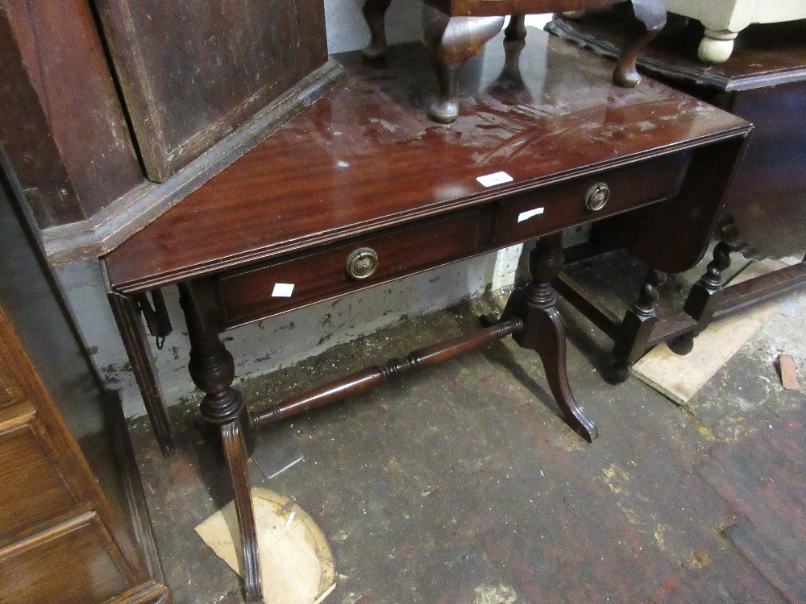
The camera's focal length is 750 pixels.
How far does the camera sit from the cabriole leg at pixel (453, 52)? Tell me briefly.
Close to 1081 mm.
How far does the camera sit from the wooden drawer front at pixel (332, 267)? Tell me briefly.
Close to 1012 mm.
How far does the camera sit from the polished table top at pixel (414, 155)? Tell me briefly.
Close to 1081 mm.
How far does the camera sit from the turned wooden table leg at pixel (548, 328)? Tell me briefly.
Close to 1536 mm.
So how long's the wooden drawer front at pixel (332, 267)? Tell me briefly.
366 mm end to end.
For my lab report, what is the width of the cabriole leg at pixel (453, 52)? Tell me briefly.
Just about 75 mm.
